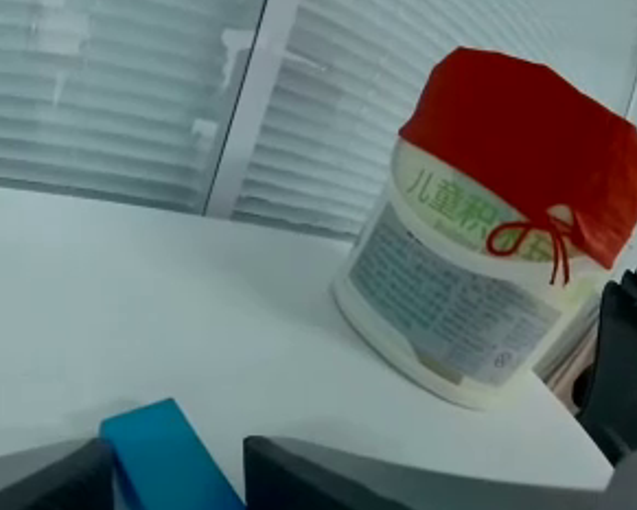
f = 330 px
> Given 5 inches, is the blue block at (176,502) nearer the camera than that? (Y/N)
Y
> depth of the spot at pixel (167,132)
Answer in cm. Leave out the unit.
30.1
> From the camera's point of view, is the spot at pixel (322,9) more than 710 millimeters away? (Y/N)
N
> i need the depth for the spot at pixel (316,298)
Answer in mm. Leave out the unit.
268
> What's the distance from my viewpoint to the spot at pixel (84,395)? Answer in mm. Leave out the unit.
100
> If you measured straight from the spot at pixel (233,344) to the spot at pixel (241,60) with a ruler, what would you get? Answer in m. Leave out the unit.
0.278
